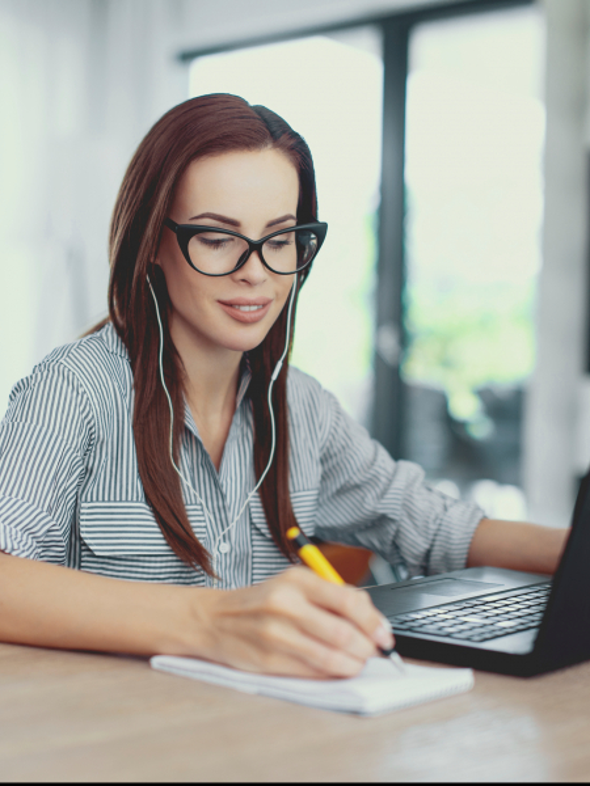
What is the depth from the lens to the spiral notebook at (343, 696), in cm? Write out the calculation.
Opposite edges: (157, 669), (470, 669)
True size across the line of sight ≈ 20.4 cm
Apparent size = 470 − 157 = 313 px
Focal length ≈ 1010 px
Distance from the camera = focal length × true size ÷ apparent size = 1010 × 20.4 ÷ 313 = 65.8 cm
